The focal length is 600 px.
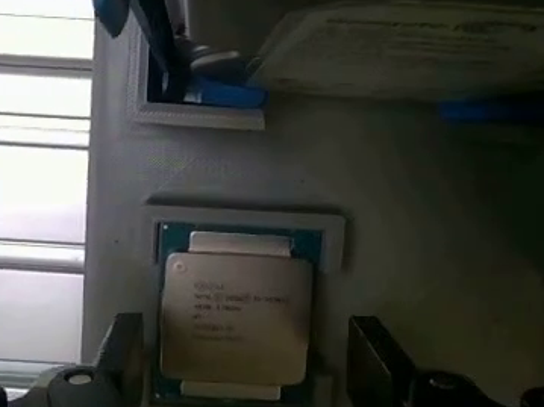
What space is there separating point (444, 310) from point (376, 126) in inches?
2.40

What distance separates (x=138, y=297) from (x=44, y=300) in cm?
3.2

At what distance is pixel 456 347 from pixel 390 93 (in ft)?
0.28

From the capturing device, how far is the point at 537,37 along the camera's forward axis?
0.229 feet

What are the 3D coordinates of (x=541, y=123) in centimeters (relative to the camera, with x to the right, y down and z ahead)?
(7.1, -2.2, 16.7)

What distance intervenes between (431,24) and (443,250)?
134 mm

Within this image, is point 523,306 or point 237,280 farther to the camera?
point 523,306

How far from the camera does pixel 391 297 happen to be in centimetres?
19.0

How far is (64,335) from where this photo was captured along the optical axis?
18.6cm

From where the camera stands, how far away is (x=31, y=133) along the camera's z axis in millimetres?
176

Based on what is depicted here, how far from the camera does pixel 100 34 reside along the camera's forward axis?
0.553ft

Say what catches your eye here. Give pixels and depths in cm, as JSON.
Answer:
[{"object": "cpu", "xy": [234, 313], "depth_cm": 17.1}]

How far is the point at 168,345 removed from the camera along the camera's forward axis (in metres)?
0.17

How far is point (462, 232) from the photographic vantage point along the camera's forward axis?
19.0cm

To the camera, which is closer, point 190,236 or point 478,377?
point 190,236

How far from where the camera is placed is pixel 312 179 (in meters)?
0.18

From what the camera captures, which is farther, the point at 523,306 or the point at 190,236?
the point at 523,306

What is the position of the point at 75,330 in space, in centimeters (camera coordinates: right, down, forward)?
(-6.3, 4.1, 18.7)
